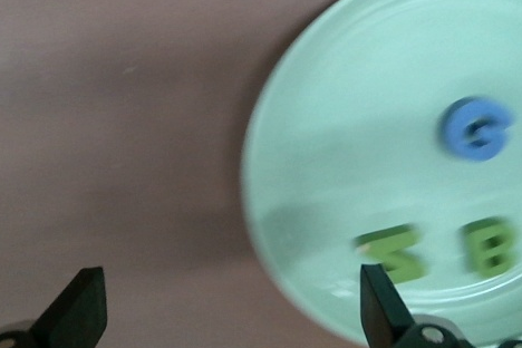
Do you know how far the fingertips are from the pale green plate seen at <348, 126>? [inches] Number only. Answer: 3.6
